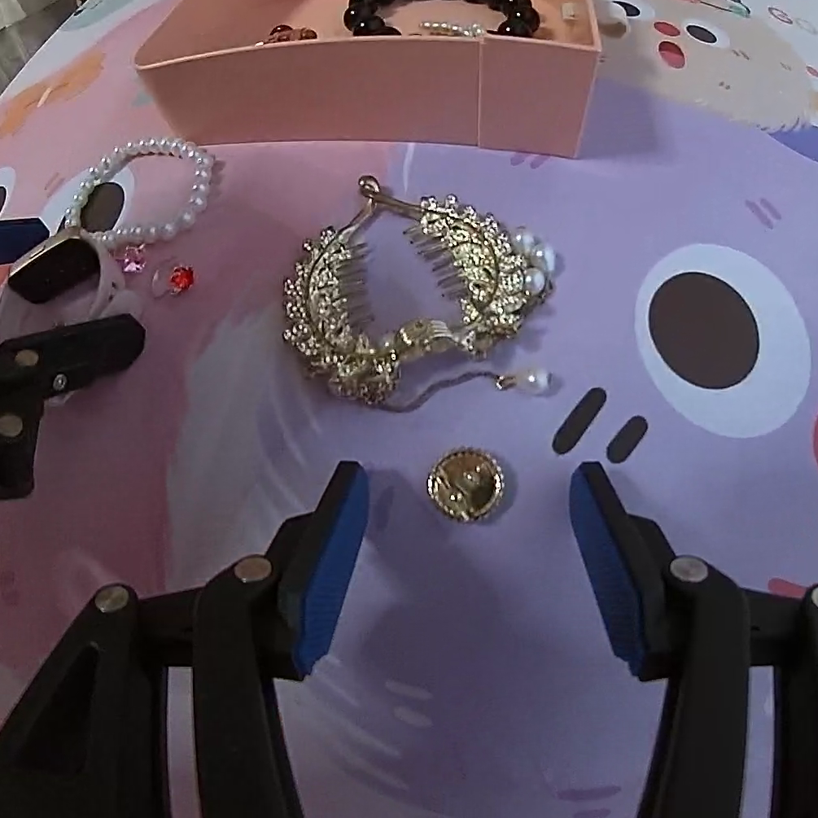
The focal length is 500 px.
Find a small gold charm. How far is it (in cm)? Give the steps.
Pixel: (465, 482)
Endpoints: (441, 458), (493, 510)
Size in pixels = sqrt((493 - 441)^2 + (510 - 458)^2) = 74 px
True size ≈ 1.9 cm
Depth = focal length * true size / size in pixels = 500 * 1.9 / 74 = 12.8 cm
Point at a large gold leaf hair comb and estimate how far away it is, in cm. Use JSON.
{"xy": [496, 273], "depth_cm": 14.5}
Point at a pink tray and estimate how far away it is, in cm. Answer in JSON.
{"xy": [500, 93], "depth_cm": 14.7}
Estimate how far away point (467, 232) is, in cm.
15.3
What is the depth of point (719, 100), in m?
0.19
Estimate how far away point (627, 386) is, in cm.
13.8
